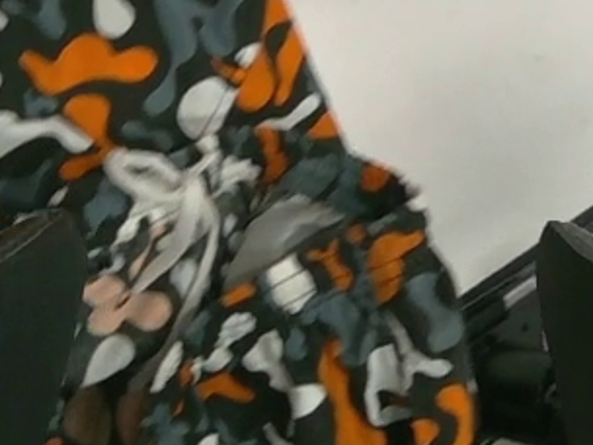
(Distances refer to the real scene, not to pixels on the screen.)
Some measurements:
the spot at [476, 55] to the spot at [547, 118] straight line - 9.6 centimeters
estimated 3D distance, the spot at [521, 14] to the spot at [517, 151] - 10.1 centimeters
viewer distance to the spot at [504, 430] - 54.1 centimeters
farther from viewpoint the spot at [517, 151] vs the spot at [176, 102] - the spot at [517, 151]
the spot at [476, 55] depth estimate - 57.1 centimeters
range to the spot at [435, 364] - 34.7 centimeters
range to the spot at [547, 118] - 63.1 centimeters
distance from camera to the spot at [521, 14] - 60.5 centimeters
